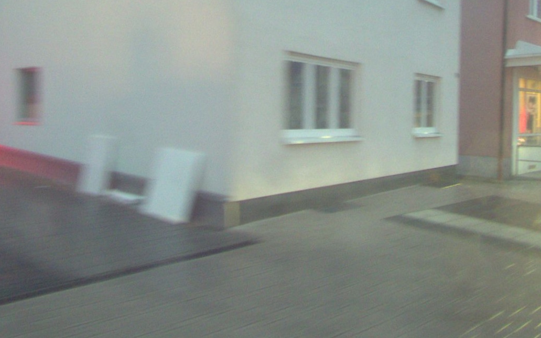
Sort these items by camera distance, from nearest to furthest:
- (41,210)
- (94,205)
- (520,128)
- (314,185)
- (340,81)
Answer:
(41,210) < (94,205) < (314,185) < (340,81) < (520,128)

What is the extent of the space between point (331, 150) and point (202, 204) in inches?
97.0

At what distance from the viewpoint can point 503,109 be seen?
54.3 feet

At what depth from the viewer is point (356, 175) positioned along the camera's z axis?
29.9 feet

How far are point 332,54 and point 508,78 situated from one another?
33.0 ft

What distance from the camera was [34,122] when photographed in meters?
9.66

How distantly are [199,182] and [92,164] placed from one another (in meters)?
2.36

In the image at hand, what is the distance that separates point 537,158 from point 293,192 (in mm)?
12769

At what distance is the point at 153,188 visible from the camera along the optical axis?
722cm

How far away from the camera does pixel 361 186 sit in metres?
9.26

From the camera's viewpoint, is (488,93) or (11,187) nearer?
(11,187)

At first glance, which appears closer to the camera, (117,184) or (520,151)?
(117,184)

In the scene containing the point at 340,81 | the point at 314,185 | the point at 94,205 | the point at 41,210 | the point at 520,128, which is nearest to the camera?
the point at 41,210

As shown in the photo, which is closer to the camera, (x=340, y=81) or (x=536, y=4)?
(x=340, y=81)

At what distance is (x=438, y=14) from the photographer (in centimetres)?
1160

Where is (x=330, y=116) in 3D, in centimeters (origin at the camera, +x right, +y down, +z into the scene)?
(96, -83, 862)

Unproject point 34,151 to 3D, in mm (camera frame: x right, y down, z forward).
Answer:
(-4567, -304, 9643)

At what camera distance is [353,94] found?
360 inches

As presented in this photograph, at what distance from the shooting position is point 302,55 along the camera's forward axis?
7.75 metres

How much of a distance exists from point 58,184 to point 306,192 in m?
4.24

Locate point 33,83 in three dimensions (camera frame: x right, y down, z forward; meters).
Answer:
(-4.77, -1.64, 9.93)

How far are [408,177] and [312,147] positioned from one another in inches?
141

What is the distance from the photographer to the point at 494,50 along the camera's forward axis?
16520mm
